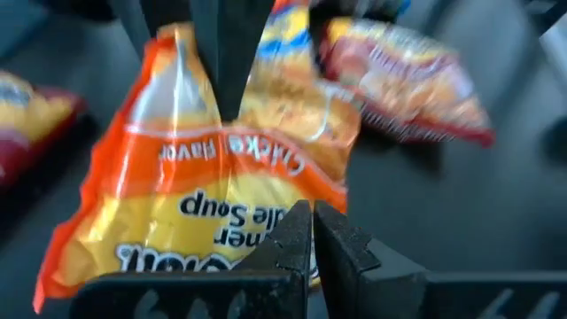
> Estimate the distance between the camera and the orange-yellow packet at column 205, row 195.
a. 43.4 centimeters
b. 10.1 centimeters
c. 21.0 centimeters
b.
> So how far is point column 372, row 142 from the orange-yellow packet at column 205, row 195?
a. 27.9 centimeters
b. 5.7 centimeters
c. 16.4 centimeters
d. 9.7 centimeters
c.
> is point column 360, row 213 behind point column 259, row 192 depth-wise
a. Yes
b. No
a.
